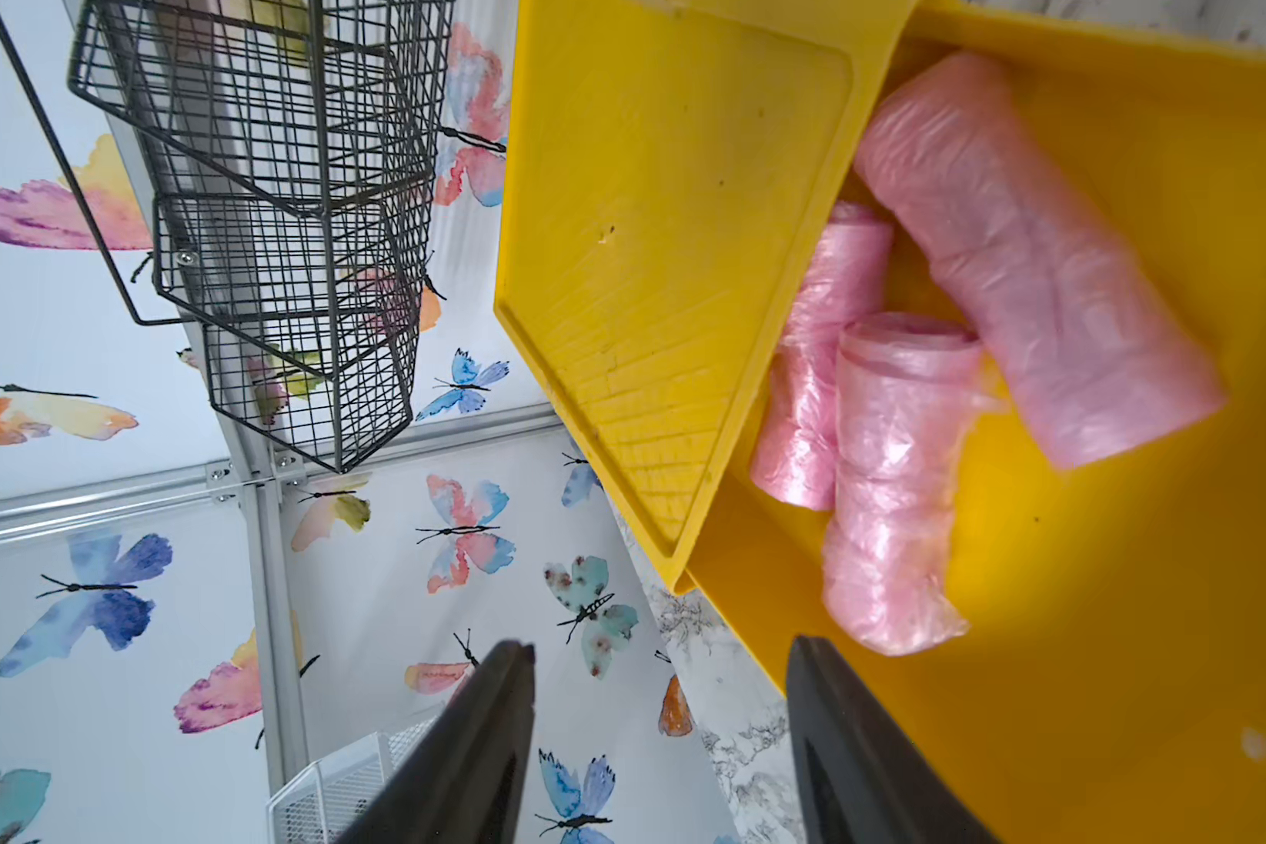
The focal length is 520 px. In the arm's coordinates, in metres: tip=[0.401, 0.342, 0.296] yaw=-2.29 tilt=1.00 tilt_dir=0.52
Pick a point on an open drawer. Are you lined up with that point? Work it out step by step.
Open drawer: at (1224, 560)
Where the gripper would land if lowered vertically: (997, 500)
Error right in the picture ≈ 0.051 m
Error up in the picture ≈ 0.002 m
Picture right, in the arm's axes = (cos(yaw), sin(yaw)) = (cos(-2.29), sin(-2.29)) = (-0.659, -0.752)
Picture up, in the arm's axes = (-sin(yaw), cos(yaw)) = (0.752, -0.659)
Move = error right × picture right + error up × picture up = 0.051 × (-0.659, -0.752) + 0.002 × (0.752, -0.659) = (-0.032, -0.040) m
New position = tip + move = (0.401, 0.342) + (-0.032, -0.040) = (0.369, 0.302) m
Distance to move = √((-0.032)² + (-0.040)²) = 0.051 m
Lined up (within 0.02 m)? 0.051 ≥ 0.02, so no
